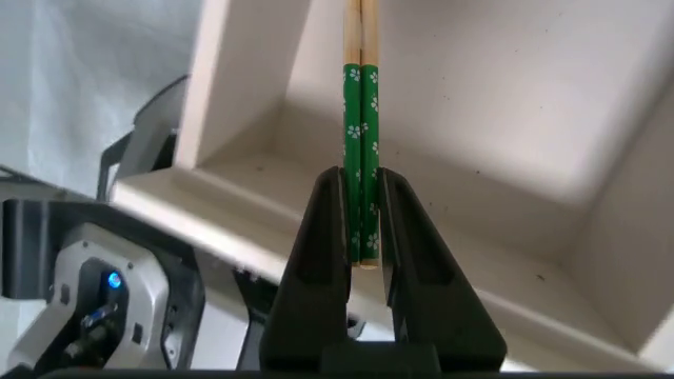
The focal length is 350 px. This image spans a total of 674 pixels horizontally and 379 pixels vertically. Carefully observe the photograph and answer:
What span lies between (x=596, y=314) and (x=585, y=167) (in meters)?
0.14

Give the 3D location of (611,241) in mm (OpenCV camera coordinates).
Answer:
(216, 41, 268)

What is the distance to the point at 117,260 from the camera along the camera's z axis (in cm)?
34.7

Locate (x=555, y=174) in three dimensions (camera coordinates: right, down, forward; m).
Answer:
(0.211, -0.015, 0.329)

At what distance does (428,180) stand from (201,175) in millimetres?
224

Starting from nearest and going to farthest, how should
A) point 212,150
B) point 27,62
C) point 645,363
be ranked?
point 645,363
point 212,150
point 27,62

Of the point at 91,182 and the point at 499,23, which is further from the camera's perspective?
the point at 91,182

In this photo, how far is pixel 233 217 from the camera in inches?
9.52

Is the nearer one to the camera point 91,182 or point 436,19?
point 436,19

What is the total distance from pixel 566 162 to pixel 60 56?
3.737 ft

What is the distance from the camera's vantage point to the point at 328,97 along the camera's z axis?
1.200 feet

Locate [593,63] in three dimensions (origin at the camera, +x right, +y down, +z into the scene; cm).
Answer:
(22.4, -11.0, 29.7)

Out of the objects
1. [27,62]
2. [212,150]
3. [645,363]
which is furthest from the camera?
[27,62]

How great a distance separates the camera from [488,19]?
0.31m

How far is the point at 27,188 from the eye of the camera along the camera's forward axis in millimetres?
373

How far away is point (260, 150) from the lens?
371mm

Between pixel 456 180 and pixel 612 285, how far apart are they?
0.15m

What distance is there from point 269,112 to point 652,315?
33.9cm

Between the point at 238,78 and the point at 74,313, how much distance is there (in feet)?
1.03

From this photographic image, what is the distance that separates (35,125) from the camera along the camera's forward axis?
1.01m

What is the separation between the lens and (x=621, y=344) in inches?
8.53

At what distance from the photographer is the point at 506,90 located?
32.2 centimetres
